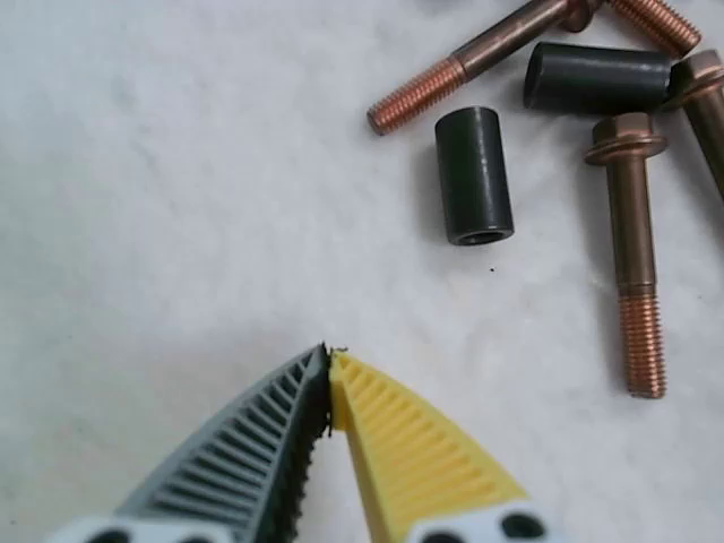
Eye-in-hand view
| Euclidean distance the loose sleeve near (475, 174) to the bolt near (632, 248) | 5 centimeters. |
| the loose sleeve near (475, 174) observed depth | 14 centimeters. |
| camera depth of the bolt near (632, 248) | 14 centimeters. |
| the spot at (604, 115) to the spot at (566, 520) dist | 11 centimeters. |
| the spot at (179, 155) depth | 16 centimeters. |
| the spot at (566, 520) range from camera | 13 centimeters. |
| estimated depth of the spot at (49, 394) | 15 centimeters. |
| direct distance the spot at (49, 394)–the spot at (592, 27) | 20 centimeters. |
